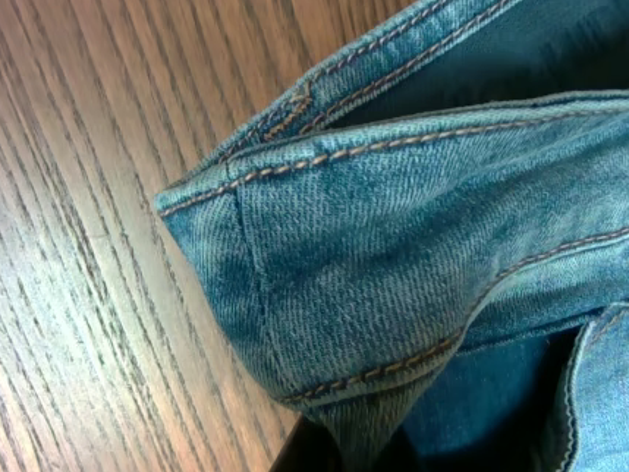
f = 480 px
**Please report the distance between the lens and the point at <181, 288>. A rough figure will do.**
6 inches.

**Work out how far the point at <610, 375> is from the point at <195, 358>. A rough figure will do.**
5 inches.

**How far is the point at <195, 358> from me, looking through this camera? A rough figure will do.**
6 inches.

